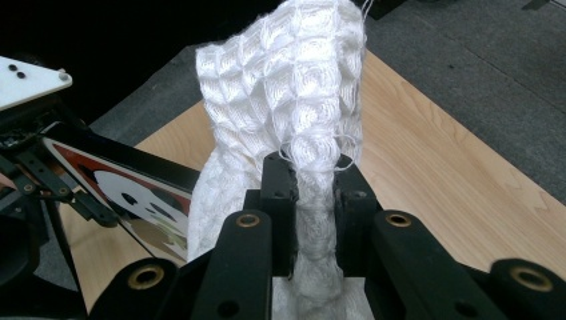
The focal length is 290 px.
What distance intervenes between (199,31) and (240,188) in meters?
1.31

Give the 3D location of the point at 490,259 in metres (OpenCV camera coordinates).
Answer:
(0.249, 0.119, 0.343)

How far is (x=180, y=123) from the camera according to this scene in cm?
51.8

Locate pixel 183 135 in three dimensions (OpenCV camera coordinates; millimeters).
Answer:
(-173, -43, 508)

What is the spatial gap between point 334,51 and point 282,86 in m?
0.02

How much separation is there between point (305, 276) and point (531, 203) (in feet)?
1.33

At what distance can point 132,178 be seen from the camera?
6.72 inches

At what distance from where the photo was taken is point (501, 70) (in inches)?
44.41

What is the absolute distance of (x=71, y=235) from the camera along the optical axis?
47.7cm

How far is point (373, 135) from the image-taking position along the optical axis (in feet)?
1.44

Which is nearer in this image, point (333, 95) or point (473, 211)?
point (333, 95)

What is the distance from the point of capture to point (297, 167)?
9.1 centimetres

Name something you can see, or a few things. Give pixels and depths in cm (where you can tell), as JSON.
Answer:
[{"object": "board", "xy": [135, 194], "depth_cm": 18.7}, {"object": "cloth", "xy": [294, 87]}]

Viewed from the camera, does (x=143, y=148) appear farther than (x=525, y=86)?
No

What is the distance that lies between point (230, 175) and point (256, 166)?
0.01 meters

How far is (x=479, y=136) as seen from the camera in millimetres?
1047

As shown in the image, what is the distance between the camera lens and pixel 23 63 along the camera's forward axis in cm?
20.7

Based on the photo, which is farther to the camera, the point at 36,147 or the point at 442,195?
the point at 442,195
